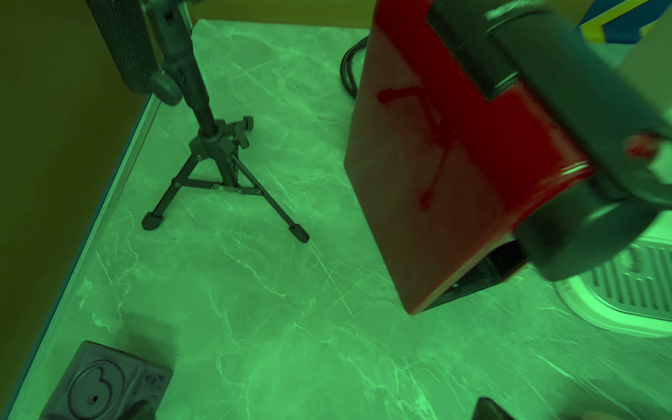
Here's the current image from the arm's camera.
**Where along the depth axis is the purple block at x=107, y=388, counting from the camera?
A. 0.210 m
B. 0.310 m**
A

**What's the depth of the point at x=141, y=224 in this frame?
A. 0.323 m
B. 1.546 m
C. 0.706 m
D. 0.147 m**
A

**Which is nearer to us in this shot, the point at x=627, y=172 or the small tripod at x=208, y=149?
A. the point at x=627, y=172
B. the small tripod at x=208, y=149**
A

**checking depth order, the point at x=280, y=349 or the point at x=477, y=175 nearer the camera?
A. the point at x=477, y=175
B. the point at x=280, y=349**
A

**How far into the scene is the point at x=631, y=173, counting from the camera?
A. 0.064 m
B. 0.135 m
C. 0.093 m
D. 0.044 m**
B

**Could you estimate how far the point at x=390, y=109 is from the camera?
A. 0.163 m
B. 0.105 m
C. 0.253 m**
C

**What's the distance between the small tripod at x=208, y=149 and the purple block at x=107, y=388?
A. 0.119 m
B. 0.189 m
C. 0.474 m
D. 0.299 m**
B

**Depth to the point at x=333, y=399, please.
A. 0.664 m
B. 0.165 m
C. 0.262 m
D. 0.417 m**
C

